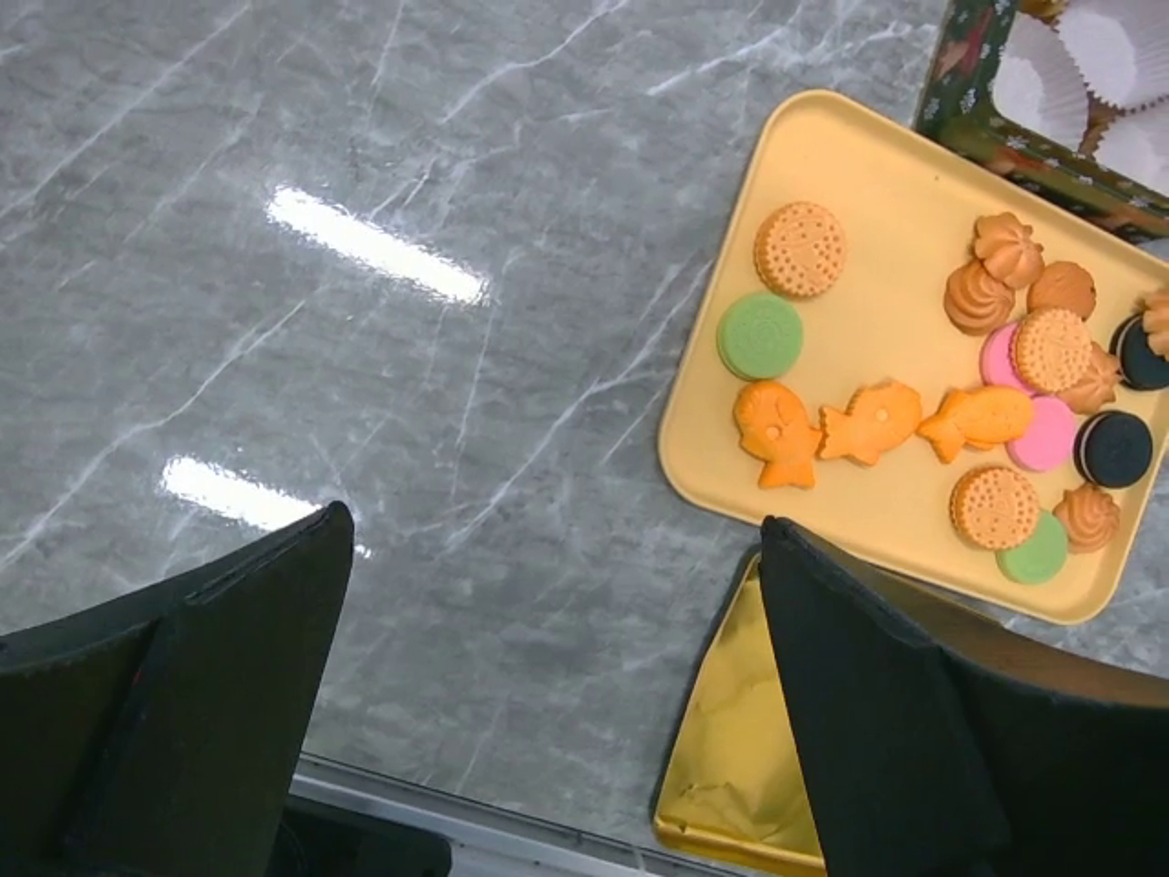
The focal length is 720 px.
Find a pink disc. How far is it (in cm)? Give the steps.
Position in the image: (1045, 446)
Opposite edges: (1029, 468), (1064, 404)
Size in the image = sqrt((1064 - 1029)^2 + (468 - 404)^2) = 73 px
Actual size: about 4.3 cm
Depth = focal length * actual size / size in the image = 720 * 4.3 / 73 = 42.4 cm
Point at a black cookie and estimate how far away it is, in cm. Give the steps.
Position in the image: (1115, 443)
Opposite edges: (1113, 412), (1113, 486)
Size in the image = 486 - 412 = 74 px
Actual size: about 4.4 cm
Depth = focal length * actual size / size in the image = 720 * 4.4 / 74 = 42.8 cm
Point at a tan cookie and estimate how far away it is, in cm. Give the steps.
Position in the image: (800, 247)
Opposite edges: (800, 203), (800, 296)
Size in the image = 296 - 203 = 93 px
Actual size: about 4.7 cm
Depth = focal length * actual size / size in the image = 720 * 4.7 / 93 = 36.4 cm
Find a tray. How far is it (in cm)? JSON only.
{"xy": [906, 200], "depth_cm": 38.5}
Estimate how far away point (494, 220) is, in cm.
34.2
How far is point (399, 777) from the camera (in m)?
0.357
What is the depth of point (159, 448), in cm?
31.9
